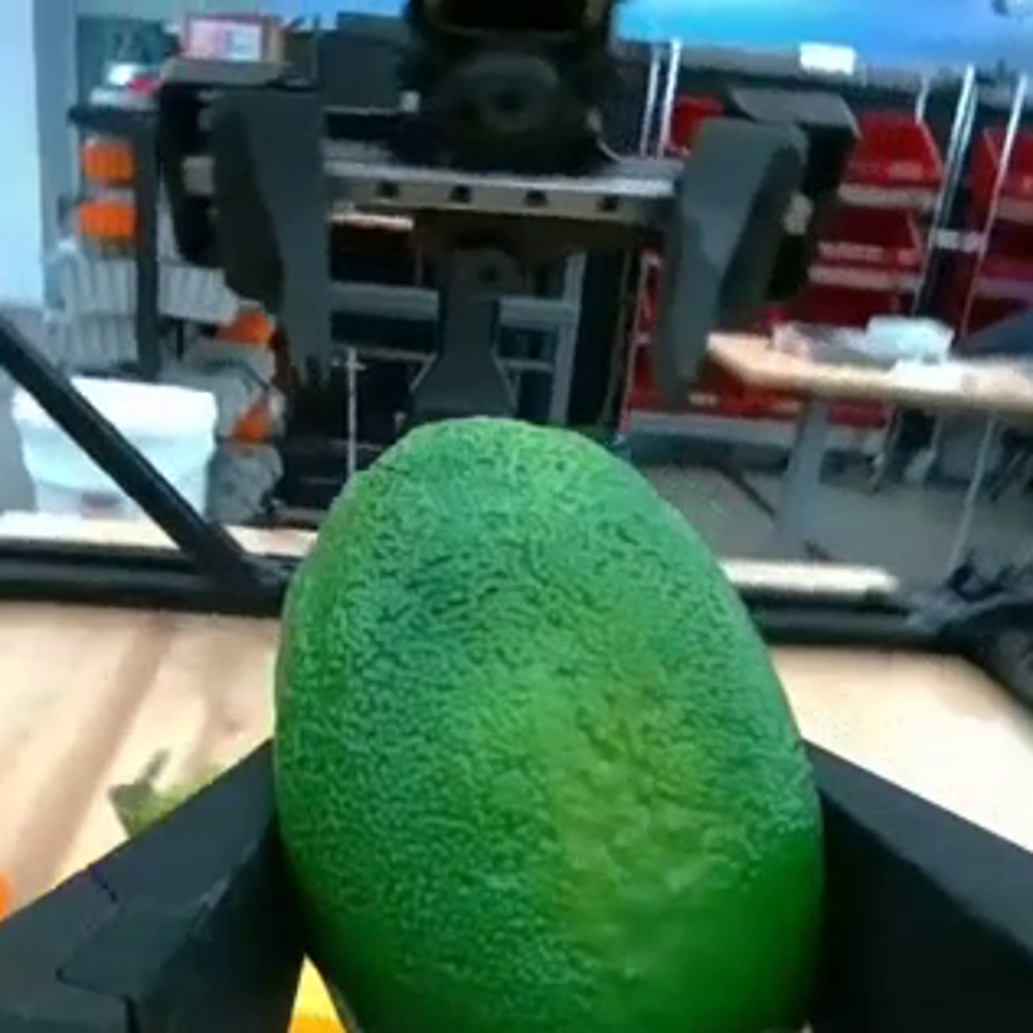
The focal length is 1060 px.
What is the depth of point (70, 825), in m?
0.472
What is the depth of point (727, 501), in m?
3.942
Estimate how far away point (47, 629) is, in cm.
66.3
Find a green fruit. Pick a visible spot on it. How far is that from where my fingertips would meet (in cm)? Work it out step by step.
Where the fingertips would meet: at (529, 772), depth ~ 10.9 cm
Green fruit: at (547, 805), depth ~ 7.6 cm
Ahead = object depth - fingertip depth = 7.6 - 10.9 = -3.3 cm
Right of the fingertips ~ -0.2 cm
Down from the fingertips ~ -0.3 cm
Distance = sqrt(ahead**2 + right**2 + down**2) = sqrt((-3.3)**2 + (-0.2)**2 + (-0.3)**2) = 3.3 cm
